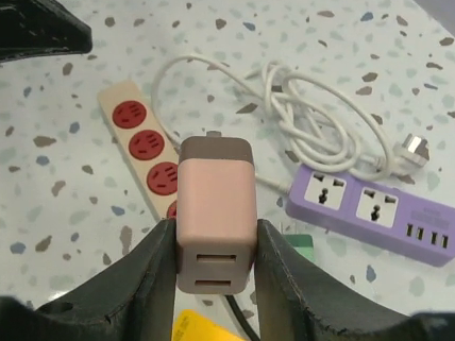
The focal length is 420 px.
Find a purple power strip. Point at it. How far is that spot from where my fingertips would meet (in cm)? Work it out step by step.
Where the fingertips would meet: pixel (216, 229), depth ~ 14.9 cm
Purple power strip: pixel (420, 228), depth ~ 37.7 cm
Ahead = object depth - fingertip depth = 37.7 - 14.9 = 22.8 cm
Right of the fingertips ~ 18.3 cm
Down from the fingertips ~ 2.7 cm
Straight-line distance = sqrt(ahead**2 + right**2 + down**2) = sqrt(22.8**2 + 18.3**2 + 2.7**2) = 29.4 cm
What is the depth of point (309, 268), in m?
0.098
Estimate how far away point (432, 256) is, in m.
0.374
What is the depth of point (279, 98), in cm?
43.6
